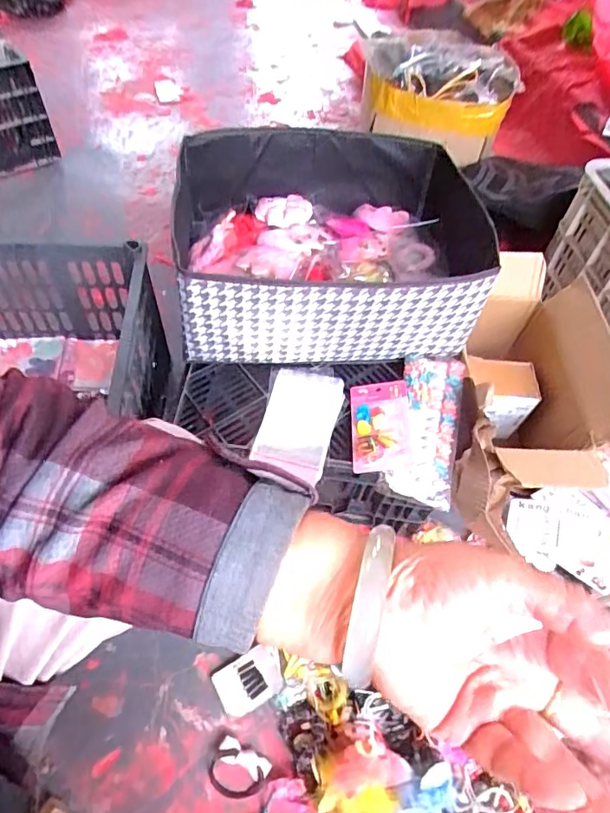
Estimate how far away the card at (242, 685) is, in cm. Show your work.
Edges: (219, 699), (280, 660)
Actual size: about 9.5 cm
Apparent size = sqrt((280 - 219)^2 + (699 - 660)^2) = 72 px
Focal length: about 510 px
Depth = focal length * actual size / apparent size = 510 * 9.5 / 72 = 67.3 cm
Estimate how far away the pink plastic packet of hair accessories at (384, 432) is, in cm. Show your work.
Edges: (378, 383), (383, 473)
Actual size: about 12.1 cm
Apparent size = sqrt((383 - 378)^2 + (473 - 383)^2) = 90 px
Depth = focal length * actual size / apparent size = 510 * 12.1 / 90 = 68.6 cm
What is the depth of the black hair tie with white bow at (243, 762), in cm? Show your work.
Edges: (214, 748), (267, 779)
Actual size: about 7.5 cm
Apparent size = sqrt((267 - 214)^2 + (779 - 748)^2) = 61 px
Depth = focal length * actual size / apparent size = 510 * 7.5 / 61 = 62.7 cm
